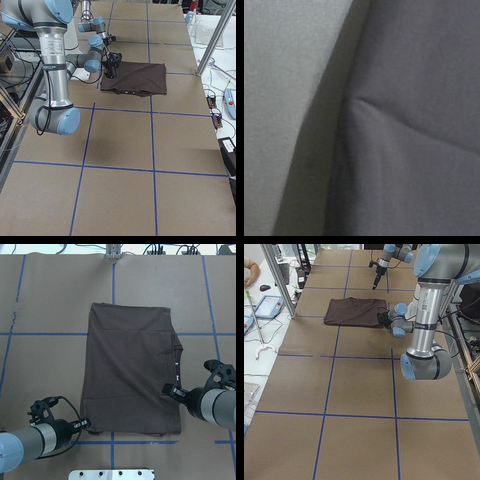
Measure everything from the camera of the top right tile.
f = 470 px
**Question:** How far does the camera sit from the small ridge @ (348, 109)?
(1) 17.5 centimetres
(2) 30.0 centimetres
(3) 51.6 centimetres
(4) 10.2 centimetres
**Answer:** (1)

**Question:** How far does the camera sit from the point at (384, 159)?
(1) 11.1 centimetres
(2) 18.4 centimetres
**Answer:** (2)

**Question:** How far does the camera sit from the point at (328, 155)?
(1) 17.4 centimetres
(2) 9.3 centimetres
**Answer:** (1)

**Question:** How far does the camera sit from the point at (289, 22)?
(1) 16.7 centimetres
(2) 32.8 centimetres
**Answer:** (1)

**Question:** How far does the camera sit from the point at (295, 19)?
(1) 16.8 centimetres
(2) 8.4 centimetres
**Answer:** (1)

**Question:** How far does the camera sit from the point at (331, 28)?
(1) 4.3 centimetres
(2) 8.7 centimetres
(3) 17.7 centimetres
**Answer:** (3)

